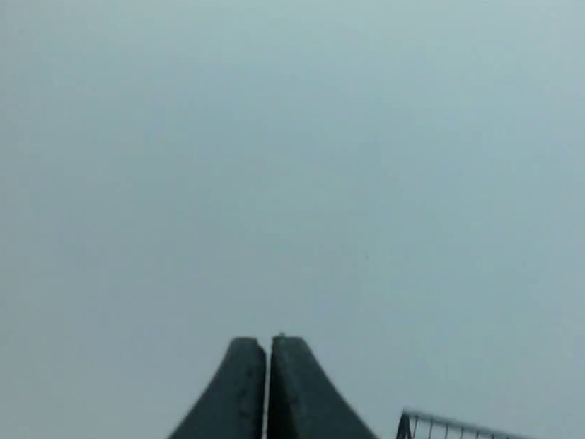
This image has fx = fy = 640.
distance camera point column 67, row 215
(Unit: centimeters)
55.4 centimeters
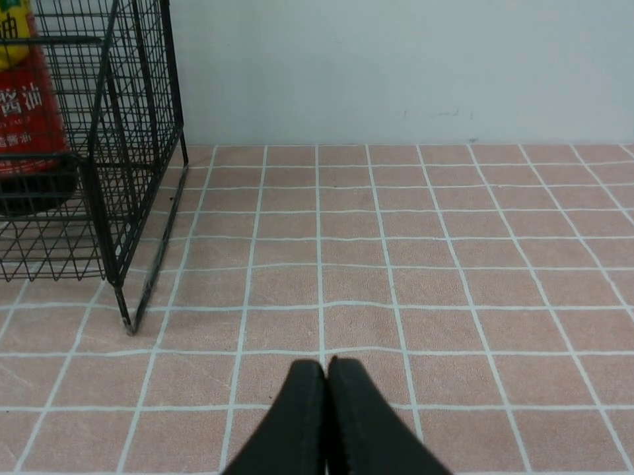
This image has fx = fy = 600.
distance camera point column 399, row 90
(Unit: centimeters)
56.9 centimeters
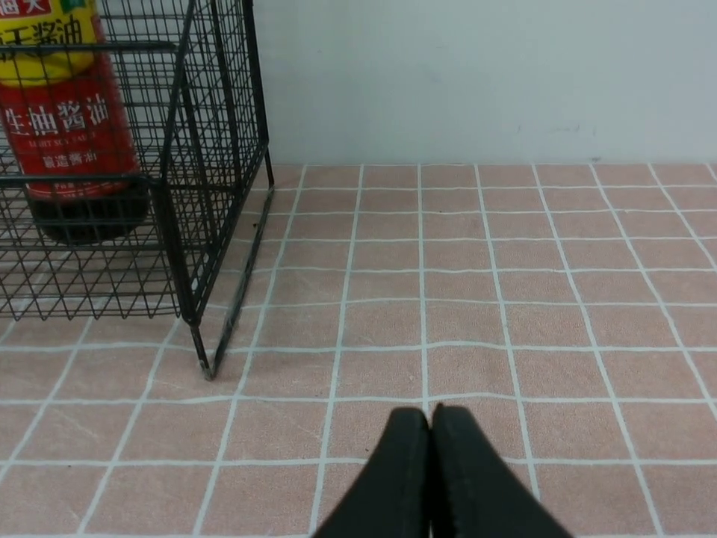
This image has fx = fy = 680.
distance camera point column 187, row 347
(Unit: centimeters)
41.5 centimeters
